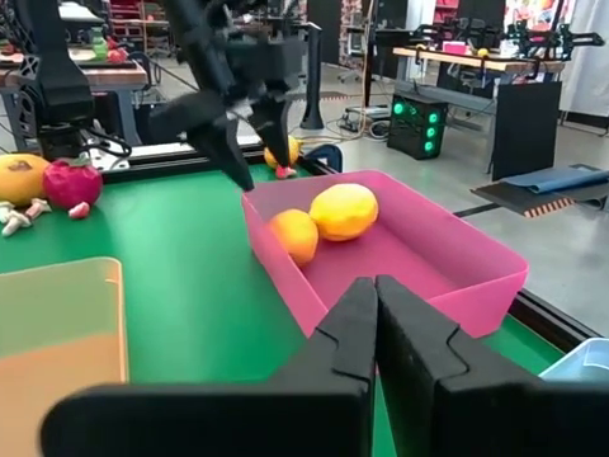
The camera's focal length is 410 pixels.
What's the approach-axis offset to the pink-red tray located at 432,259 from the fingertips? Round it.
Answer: That'd be 12 inches.
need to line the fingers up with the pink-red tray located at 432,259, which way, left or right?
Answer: My answer: right.
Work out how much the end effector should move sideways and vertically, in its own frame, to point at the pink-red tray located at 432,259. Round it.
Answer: Move 4 inches to the right and 5 inches down.
